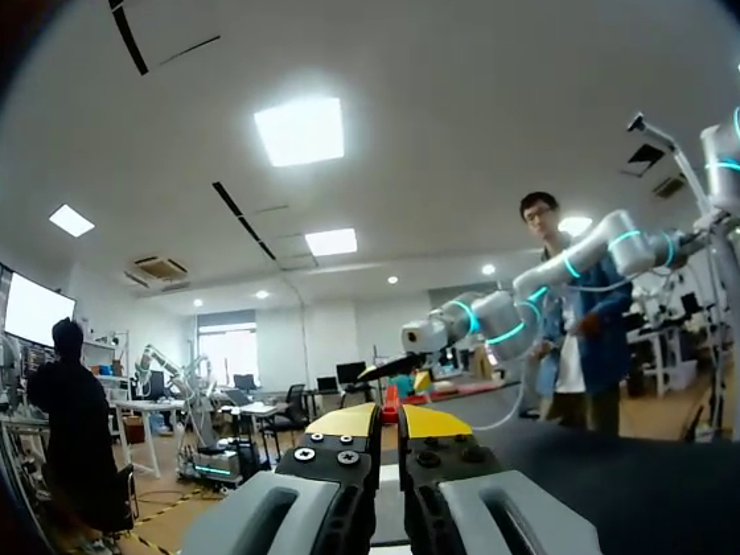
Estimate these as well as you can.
Input: Depth of the spot at <514, 257> from the viewer?
Output: 4.55 m
Input: Depth of the spot at <397, 89> from the viewer?
Output: 1.57 m
Input: Roughly how much farther back than the spot at <468, 87> is the spot at <611, 171>?
Output: 0.72 m
Input: how far between the spot at <518, 251> and the spot at <611, 171>
Output: 2.38 m
Input: Which object lies further away from the lens, the spot at <382, 233> or the spot at <518, 251>?
Output: The spot at <518, 251>
Input: What's the camera depth reading for the spot at <312, 241>?
Output: 3.39 m
